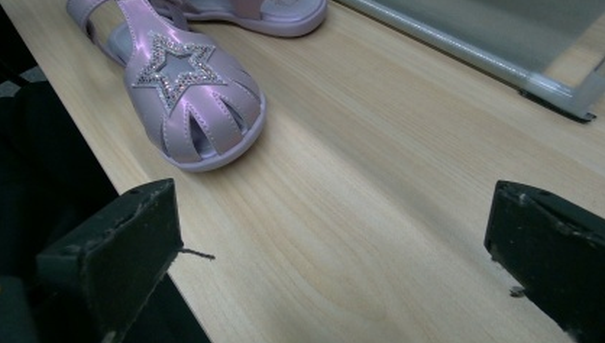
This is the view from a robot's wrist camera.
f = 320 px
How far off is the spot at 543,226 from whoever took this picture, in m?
0.070 meters
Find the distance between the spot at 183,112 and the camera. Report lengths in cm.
15.1 centimeters
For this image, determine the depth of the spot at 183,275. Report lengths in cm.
15.0 centimeters
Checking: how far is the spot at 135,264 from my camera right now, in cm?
6.8 centimeters
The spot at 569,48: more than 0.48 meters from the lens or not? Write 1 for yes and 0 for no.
0
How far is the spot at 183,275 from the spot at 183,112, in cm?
7.8 centimeters
